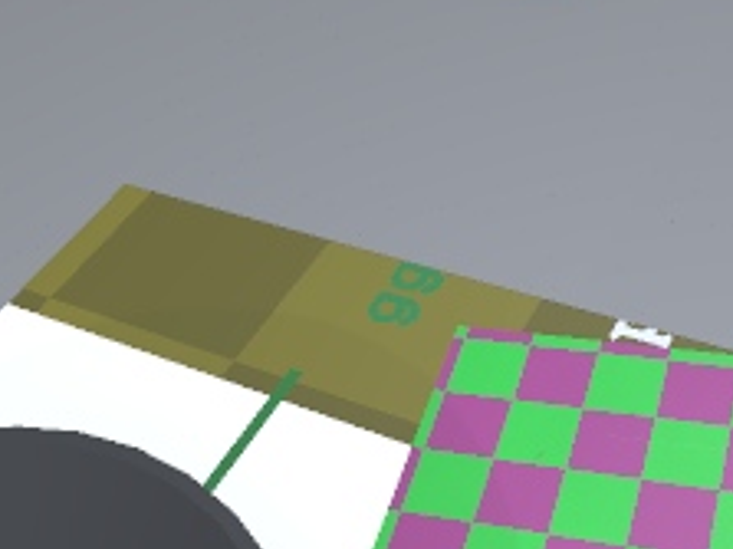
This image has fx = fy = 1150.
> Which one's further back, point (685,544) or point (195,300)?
point (195,300)
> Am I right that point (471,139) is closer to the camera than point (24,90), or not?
yes
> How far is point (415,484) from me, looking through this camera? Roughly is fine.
9 in
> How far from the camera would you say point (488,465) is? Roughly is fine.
9 in
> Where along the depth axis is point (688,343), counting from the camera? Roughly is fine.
9 in
